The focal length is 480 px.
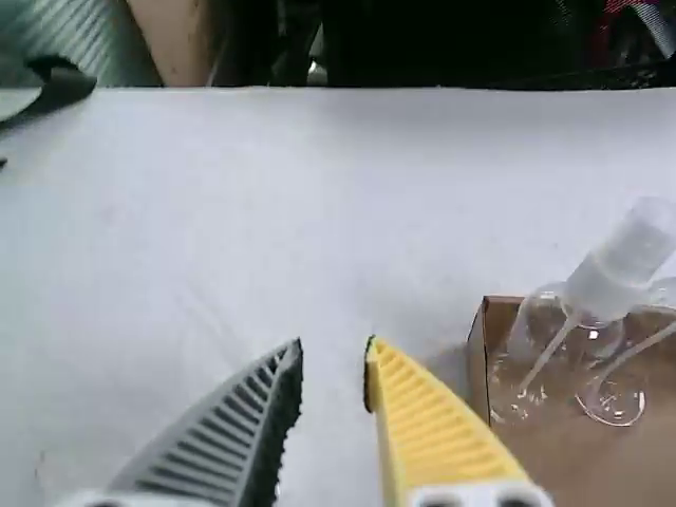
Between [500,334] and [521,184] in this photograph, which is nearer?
[500,334]

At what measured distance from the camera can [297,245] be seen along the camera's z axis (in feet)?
1.057

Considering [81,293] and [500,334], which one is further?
[81,293]

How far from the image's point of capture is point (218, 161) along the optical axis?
1.243ft

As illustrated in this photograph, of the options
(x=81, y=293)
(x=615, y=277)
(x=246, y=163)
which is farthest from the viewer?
(x=246, y=163)

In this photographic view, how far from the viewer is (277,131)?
0.400m

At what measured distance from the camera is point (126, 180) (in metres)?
0.369

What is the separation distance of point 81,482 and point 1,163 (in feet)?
0.927

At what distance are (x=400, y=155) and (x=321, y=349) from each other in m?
0.174

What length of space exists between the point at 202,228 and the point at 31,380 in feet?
0.446

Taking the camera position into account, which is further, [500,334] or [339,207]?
[339,207]

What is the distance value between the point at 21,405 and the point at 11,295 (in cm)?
8.3

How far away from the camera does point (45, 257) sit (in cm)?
33.0

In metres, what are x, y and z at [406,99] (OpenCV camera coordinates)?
(0.059, -0.136, 0.419)

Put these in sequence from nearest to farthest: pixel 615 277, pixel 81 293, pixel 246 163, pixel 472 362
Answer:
pixel 615 277, pixel 472 362, pixel 81 293, pixel 246 163

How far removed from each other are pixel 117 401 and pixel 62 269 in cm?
11.3

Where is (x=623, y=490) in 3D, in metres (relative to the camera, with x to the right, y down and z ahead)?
(0.139, 0.115, 0.232)

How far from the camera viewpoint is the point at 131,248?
0.327 meters

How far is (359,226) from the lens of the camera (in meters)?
0.330

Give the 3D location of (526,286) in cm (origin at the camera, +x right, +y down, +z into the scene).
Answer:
(11.7, 2.0, 29.8)

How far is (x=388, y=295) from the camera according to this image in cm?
29.7

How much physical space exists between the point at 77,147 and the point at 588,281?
39.0cm

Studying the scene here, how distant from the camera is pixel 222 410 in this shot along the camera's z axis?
0.094 meters
